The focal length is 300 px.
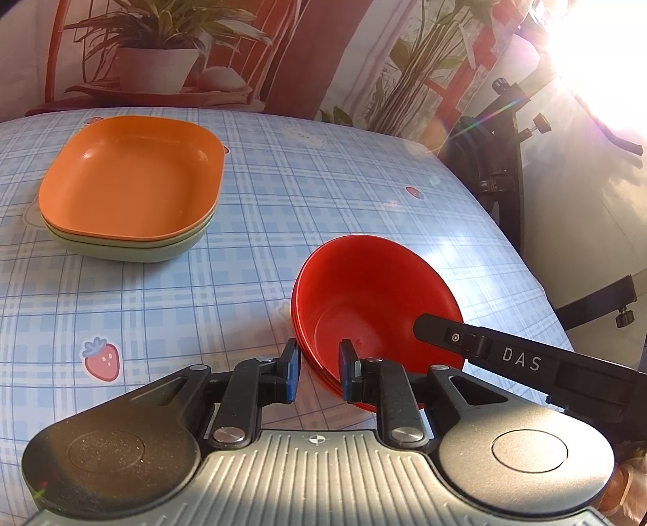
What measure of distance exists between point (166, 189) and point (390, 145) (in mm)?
383

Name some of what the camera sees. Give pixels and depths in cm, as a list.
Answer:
- pale green plate [135,253]: 15.7 cm
- potted plant [157,60]: 32.6 cm
- black exercise machine [497,162]: 66.3 cm

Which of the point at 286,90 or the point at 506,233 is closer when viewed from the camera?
the point at 286,90

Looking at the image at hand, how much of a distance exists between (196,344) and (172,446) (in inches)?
4.80

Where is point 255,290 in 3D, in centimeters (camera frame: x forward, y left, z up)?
(20.4, 4.3, -1.1)

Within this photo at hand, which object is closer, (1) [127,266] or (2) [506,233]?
(1) [127,266]

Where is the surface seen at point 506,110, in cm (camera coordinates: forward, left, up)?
(60.8, -49.7, 43.2)

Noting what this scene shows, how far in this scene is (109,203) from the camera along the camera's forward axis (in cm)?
18.2

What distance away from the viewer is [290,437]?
6.1 cm

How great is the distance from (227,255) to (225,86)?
14.75 inches

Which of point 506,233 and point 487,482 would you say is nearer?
point 487,482

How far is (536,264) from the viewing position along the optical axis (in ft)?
2.628

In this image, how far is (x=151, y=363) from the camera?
0.487 ft

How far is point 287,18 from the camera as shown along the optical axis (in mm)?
347

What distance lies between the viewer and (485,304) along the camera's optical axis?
11.81 inches

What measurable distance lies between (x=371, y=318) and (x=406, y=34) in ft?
1.768

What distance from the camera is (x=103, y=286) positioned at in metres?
0.160

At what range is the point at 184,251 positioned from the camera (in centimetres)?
18.4
